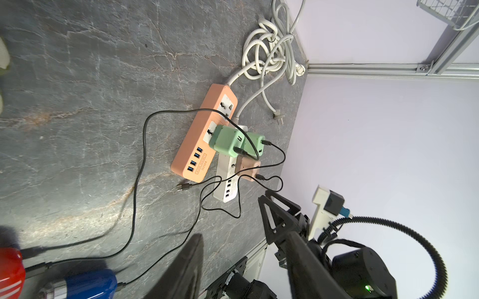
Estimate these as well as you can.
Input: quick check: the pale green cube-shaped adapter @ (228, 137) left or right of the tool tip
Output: Easy: left.
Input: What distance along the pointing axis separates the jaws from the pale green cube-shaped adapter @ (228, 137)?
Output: Looks like 183mm.
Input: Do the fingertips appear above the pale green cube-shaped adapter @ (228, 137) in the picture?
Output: No.
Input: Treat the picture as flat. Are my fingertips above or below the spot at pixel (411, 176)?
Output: In the picture, the fingertips are below the spot at pixel (411, 176).
